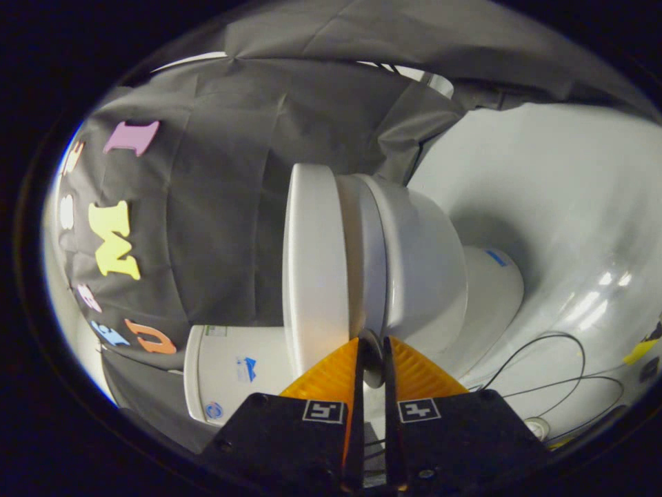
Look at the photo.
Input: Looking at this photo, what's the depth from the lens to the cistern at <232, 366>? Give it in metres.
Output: 0.434 m
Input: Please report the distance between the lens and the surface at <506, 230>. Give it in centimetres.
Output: 40.2 cm
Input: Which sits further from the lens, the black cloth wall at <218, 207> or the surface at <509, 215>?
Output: the black cloth wall at <218, 207>
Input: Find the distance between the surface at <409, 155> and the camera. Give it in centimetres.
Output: 79.3 cm
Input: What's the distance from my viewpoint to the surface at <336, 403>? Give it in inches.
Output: 2.7 in
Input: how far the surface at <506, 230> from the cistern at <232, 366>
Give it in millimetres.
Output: 768 mm
